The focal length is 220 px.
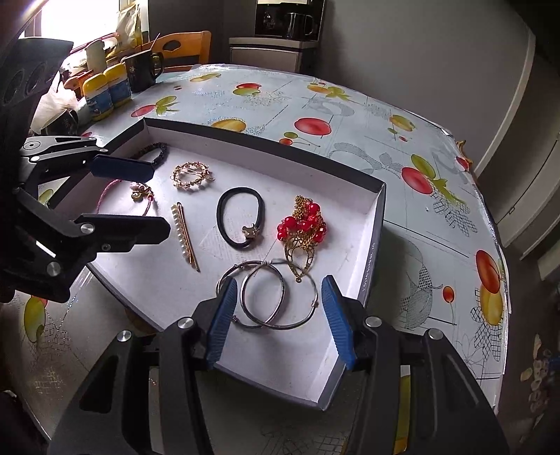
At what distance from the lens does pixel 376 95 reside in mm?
1009

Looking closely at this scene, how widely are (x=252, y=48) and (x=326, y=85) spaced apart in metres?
0.69

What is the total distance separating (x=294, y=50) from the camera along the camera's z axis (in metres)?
0.75

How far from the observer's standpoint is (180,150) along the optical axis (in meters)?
0.23

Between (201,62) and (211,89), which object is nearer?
(211,89)

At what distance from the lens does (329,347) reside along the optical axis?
0.397 feet

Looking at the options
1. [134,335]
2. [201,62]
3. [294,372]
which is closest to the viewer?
[134,335]

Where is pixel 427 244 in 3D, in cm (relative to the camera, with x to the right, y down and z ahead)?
(14.9, 1.5, 17.7)

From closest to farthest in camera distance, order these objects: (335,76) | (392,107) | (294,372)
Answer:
(294,372) → (392,107) → (335,76)

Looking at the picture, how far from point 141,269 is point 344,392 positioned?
0.17 m

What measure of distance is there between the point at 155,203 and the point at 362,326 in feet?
0.63

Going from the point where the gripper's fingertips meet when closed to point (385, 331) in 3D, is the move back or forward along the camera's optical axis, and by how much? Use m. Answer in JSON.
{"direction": "back", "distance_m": 0.063}

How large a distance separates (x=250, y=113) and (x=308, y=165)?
184 mm

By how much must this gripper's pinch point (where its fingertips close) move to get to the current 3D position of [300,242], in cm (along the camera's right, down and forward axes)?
(1.6, -2.7, 3.1)

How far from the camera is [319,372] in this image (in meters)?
0.11

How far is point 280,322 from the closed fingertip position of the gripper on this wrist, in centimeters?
2.3

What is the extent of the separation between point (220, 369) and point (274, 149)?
0.566ft

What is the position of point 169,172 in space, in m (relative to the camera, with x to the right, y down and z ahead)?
(-0.114, -0.061, 0.204)

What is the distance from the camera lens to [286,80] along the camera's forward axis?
426mm

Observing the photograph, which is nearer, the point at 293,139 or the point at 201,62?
the point at 293,139

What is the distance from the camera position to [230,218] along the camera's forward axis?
17.4 cm

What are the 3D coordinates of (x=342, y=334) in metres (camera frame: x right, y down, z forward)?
(0.026, 0.042, 0.076)

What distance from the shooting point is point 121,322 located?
0.383 feet

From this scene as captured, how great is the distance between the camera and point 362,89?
1024mm

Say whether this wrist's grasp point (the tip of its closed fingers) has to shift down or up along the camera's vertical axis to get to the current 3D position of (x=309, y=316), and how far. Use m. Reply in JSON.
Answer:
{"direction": "down", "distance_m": 0.021}

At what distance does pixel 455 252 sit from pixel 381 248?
0.337 ft

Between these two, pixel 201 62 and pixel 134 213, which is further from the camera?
pixel 201 62
